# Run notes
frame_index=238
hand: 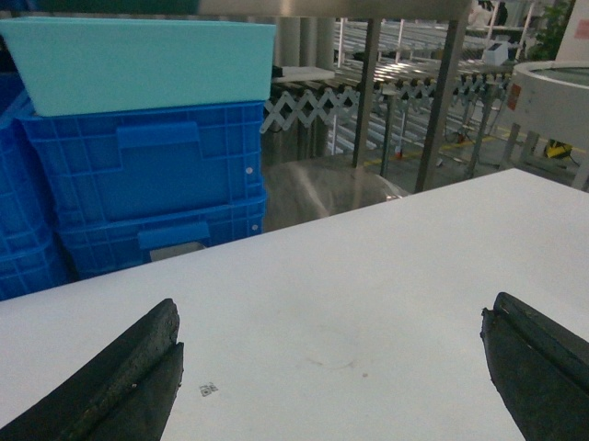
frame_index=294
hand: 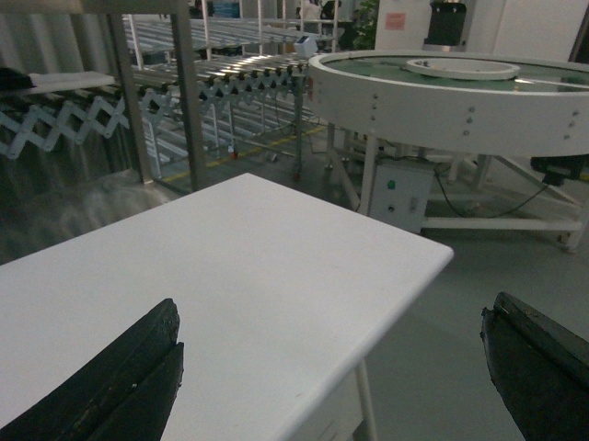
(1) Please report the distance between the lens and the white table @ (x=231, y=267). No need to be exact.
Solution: 55 cm
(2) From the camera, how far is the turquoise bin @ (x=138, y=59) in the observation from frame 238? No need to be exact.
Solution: 45 cm
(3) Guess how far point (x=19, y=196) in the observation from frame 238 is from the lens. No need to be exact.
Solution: 45 cm
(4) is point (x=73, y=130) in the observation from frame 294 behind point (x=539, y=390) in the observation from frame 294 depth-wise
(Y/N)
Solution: Y
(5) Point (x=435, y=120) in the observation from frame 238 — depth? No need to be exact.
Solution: 106 cm
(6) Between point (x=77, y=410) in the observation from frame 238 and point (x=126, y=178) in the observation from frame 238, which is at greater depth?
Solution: point (x=126, y=178) in the observation from frame 238
